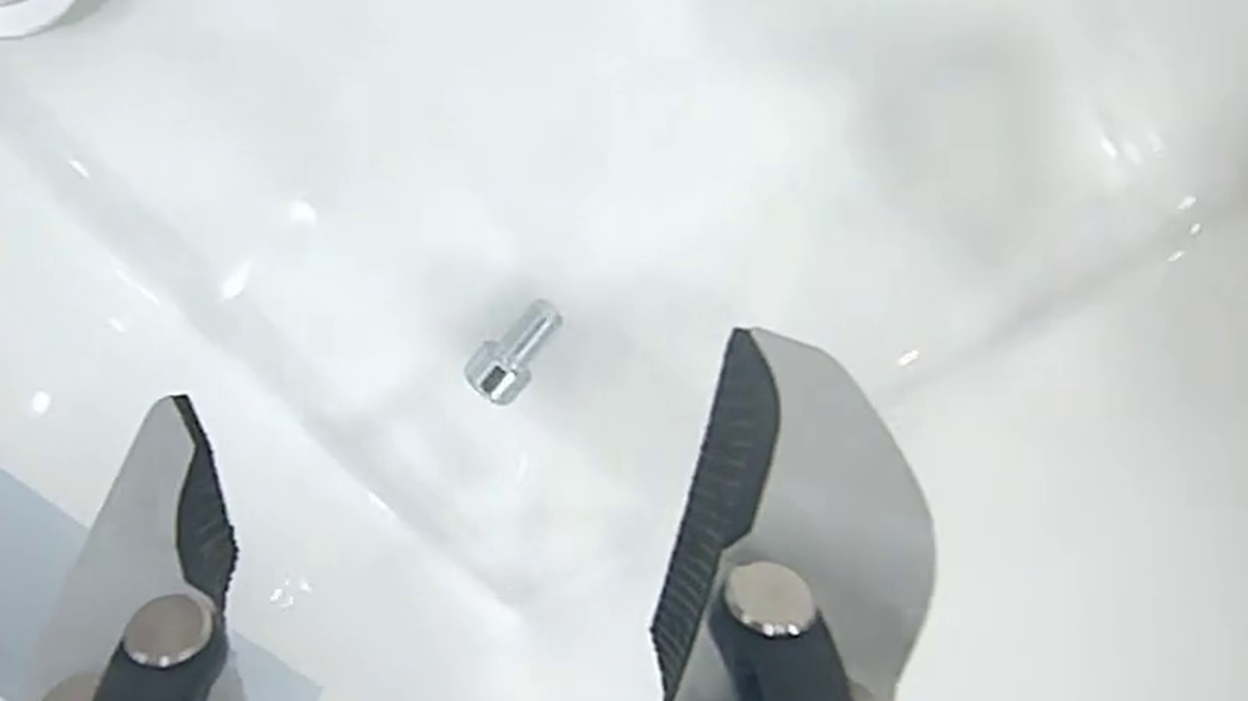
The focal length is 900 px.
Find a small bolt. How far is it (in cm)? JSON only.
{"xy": [512, 351], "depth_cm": 18.4}
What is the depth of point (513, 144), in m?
0.17
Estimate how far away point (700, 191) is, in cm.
16.9
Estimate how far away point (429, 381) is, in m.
0.20
